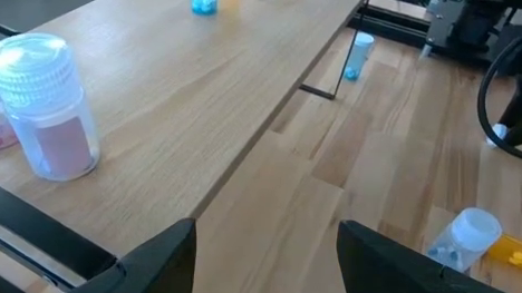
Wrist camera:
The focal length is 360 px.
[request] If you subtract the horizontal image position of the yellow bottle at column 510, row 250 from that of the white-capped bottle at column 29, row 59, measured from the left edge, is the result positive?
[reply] no
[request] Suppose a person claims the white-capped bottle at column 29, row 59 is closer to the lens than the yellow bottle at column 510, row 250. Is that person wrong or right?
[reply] right
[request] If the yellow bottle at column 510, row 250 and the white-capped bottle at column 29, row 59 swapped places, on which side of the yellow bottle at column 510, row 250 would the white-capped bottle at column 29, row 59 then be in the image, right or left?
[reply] right
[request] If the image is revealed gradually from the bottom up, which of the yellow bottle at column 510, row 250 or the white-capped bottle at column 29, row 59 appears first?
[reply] the yellow bottle
